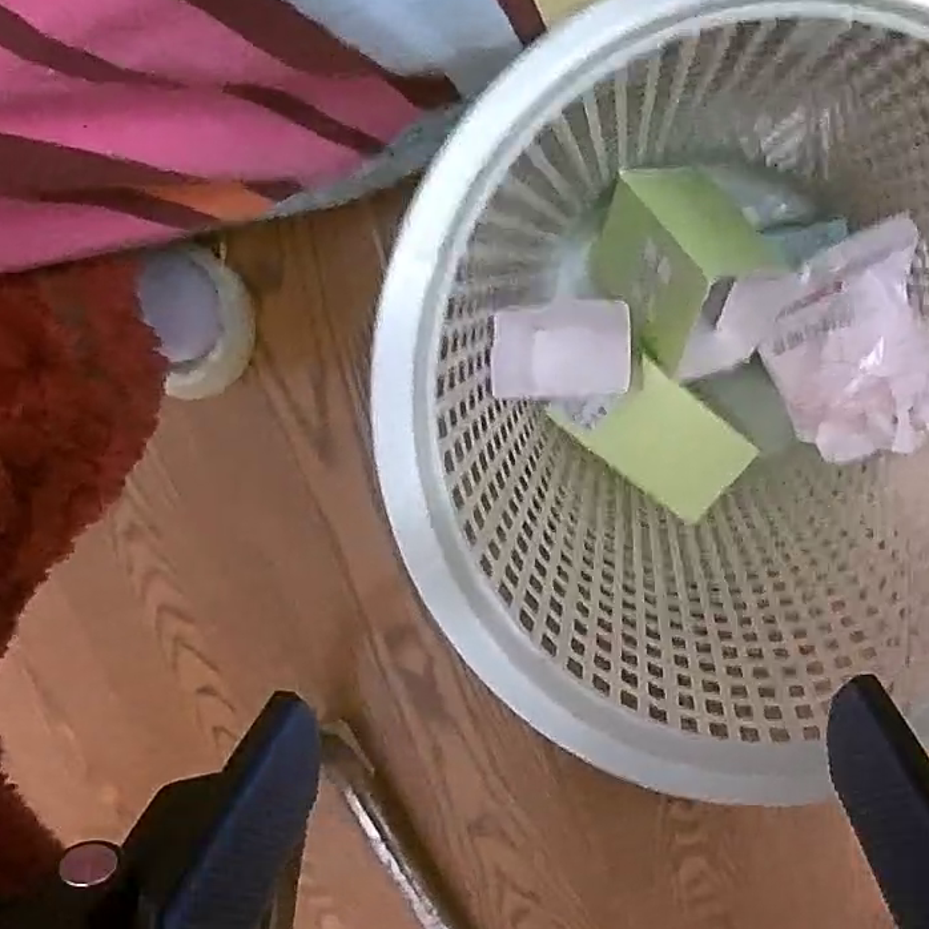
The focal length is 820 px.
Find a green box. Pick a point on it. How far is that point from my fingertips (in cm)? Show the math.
Where the fingertips would meet: pixel (569, 714), depth ≈ 13.1 cm
Green box: pixel (656, 435), depth ≈ 36.1 cm
Forward = object depth − fingertip depth = 36.1 − 13.1 = 23.0 cm
Right of the fingertips ≈ 3.8 cm
Down from the fingertips ≈ -6.4 cm
Total distance = √(forward² + right² + down²) = √(23.0² + 3.8² + (-6.4)²) = 24.2 cm
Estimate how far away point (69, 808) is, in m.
0.529
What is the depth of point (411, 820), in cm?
52.9
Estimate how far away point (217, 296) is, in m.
0.374
